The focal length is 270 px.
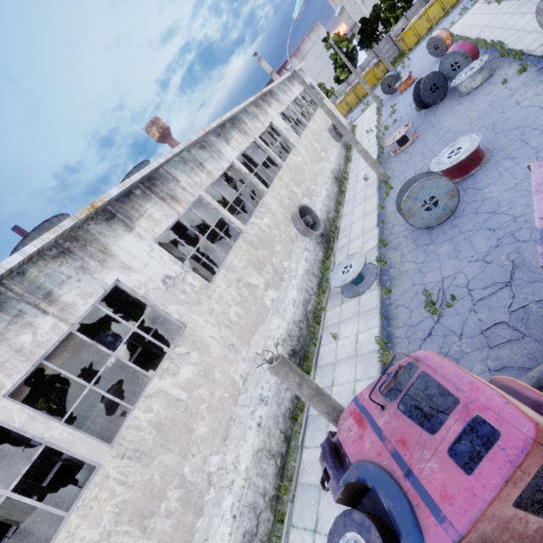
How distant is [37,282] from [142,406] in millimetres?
4328

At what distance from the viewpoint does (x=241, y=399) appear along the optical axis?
30.5 feet

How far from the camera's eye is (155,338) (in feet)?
86.3

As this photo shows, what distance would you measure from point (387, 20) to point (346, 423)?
66977 mm

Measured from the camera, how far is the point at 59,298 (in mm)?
7301

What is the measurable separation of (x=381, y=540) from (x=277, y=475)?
6.29m

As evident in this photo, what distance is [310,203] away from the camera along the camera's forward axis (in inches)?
748

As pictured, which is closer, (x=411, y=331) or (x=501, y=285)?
(x=501, y=285)

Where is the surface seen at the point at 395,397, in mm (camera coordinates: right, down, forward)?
(2253, 2284, 4922)

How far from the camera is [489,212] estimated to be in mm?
9477

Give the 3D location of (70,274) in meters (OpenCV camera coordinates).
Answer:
(-5.70, 0.08, 7.72)

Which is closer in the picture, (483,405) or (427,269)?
(483,405)

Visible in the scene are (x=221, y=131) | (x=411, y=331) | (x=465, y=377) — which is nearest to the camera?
(x=465, y=377)

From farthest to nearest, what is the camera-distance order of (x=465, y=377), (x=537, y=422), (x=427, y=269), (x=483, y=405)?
(x=427, y=269) → (x=465, y=377) → (x=483, y=405) → (x=537, y=422)

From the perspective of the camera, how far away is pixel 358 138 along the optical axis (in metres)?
30.6

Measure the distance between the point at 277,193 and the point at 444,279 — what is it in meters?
10.7

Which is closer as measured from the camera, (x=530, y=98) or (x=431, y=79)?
(x=530, y=98)

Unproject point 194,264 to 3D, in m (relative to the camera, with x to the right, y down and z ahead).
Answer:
(-3.99, -0.37, 14.12)

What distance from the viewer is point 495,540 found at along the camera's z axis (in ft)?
9.87

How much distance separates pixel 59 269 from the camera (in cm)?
760

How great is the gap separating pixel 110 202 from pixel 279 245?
7.98 metres

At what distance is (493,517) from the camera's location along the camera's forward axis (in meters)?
2.91

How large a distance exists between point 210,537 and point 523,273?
10788 millimetres
